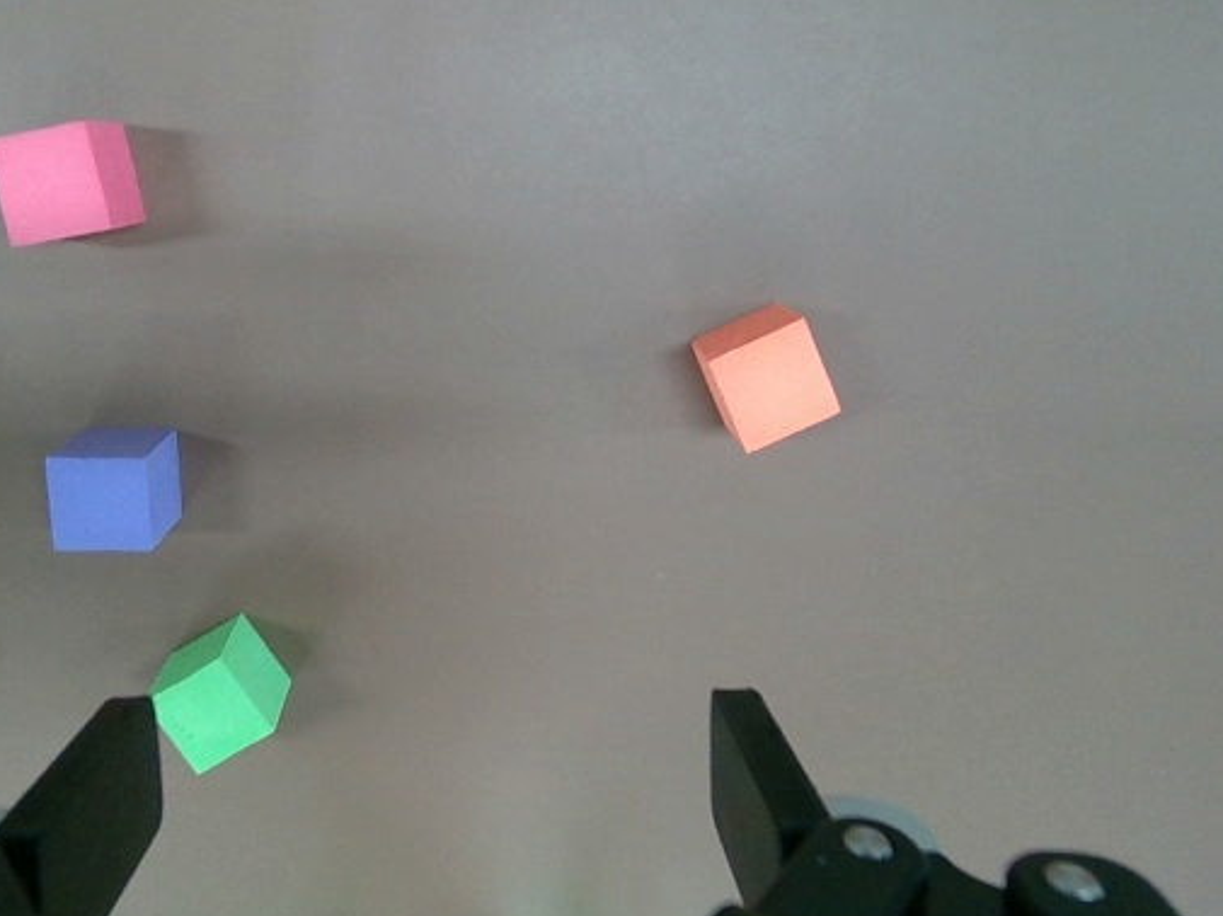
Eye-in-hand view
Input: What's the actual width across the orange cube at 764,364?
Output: The orange cube at 764,364: about 6 centimeters.
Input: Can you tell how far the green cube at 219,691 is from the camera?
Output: Maybe 58 centimeters.
